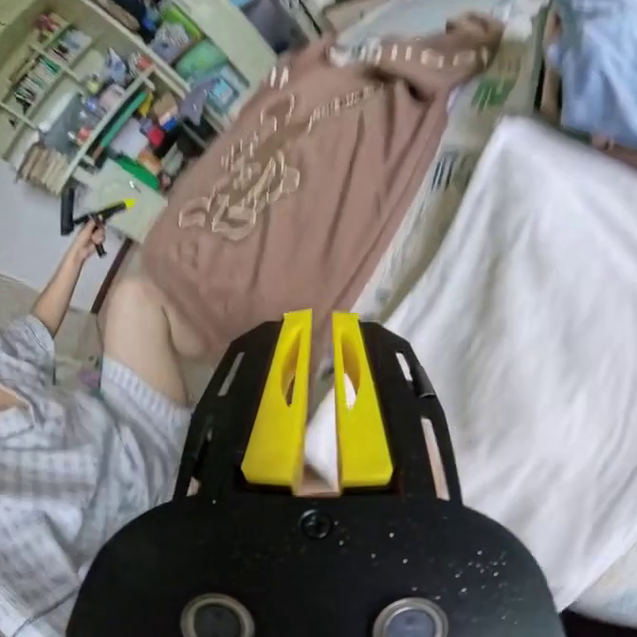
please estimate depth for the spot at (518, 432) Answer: Somewhere near 15.7 cm.
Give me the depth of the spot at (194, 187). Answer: It's roughly 65.5 cm from the lens.
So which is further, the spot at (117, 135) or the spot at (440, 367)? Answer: The spot at (117, 135) sits farther back.
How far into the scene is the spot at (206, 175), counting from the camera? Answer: It's about 64.2 cm away.
